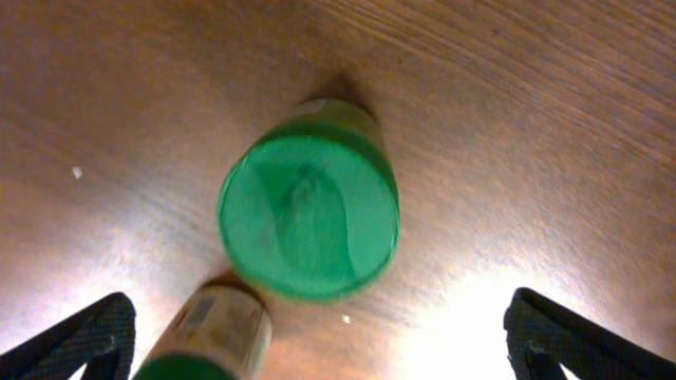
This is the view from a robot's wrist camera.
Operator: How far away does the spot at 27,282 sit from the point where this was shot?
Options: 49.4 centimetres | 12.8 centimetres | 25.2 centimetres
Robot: 25.2 centimetres
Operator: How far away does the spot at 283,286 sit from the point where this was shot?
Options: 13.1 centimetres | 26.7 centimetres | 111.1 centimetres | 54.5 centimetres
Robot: 13.1 centimetres
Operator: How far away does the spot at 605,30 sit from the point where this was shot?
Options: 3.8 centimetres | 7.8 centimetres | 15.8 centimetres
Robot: 15.8 centimetres
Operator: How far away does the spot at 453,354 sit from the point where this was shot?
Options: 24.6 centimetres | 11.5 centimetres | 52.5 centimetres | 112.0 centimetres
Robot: 24.6 centimetres
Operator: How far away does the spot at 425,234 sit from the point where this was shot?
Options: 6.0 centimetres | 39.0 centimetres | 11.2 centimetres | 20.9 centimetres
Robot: 20.9 centimetres
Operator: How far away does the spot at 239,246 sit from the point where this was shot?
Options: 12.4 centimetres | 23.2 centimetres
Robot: 12.4 centimetres
